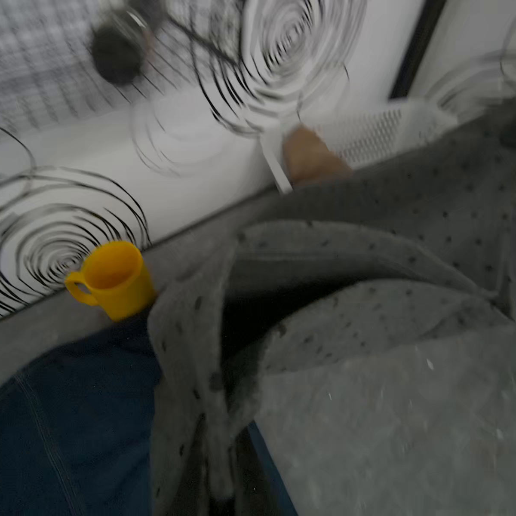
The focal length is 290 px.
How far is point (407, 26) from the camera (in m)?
0.52
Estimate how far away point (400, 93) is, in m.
0.61
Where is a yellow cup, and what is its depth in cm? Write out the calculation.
Location: (115, 274)
Edge pixels: (88, 255), (141, 310)
Apparent span = sqrt((141 - 88)**2 + (310 - 255)**2) = 76 px
True span ~ 10.3 cm
Distance = focal length * true span / apparent span = 290 * 10.3 / 76 = 39.3 cm
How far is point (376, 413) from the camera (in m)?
0.35
